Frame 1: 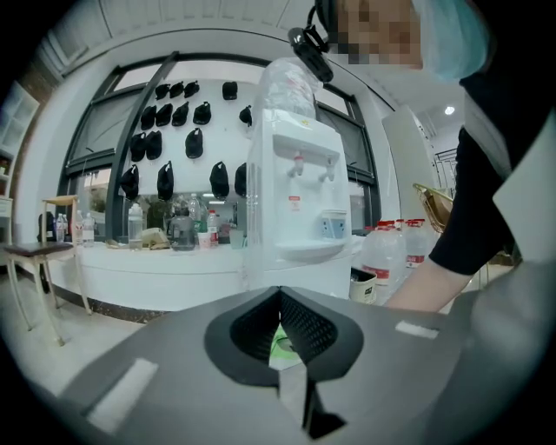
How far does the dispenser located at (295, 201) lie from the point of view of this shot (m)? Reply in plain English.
Somewhere near 0.357 m.
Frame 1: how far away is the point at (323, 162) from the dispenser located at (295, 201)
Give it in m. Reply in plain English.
Just about 0.173 m.
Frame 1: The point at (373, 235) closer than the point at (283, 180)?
No.
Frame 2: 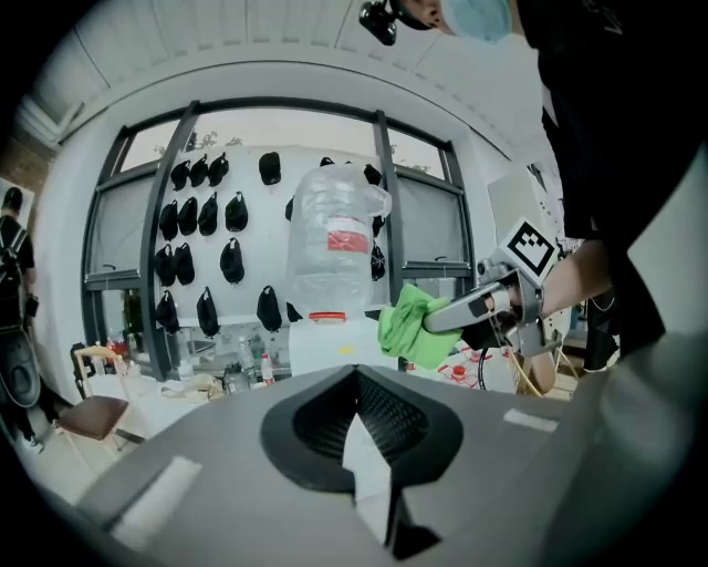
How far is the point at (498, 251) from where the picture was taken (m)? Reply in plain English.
It's about 0.160 m away.
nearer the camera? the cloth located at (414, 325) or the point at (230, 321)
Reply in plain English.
The cloth located at (414, 325) is in front.
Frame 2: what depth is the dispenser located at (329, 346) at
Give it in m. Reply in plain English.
0.383 m, roughly.
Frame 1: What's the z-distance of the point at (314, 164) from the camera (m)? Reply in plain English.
Approximately 0.385 m.
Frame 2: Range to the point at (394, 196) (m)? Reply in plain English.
Close to 1.143 m.
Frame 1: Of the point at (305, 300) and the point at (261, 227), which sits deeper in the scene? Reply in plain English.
The point at (261, 227), it's more distant.
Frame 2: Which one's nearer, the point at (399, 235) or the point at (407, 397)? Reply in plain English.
The point at (407, 397) is closer to the camera.
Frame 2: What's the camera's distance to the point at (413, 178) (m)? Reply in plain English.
I'd estimate 1.234 m.
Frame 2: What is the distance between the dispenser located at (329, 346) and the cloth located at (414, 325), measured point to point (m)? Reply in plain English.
Just about 0.263 m.
